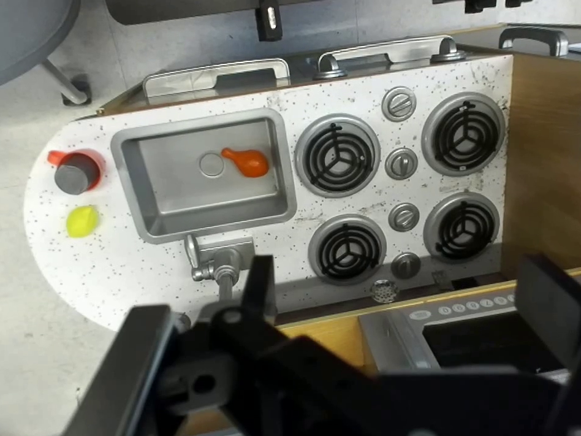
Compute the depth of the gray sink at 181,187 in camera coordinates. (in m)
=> 0.77 metres
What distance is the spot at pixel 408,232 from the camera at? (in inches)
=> 29 inches
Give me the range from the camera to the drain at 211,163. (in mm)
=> 755 millimetres
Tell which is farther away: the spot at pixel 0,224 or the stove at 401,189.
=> the spot at pixel 0,224
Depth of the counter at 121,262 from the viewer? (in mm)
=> 757 millimetres
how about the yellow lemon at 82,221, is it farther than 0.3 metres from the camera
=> yes
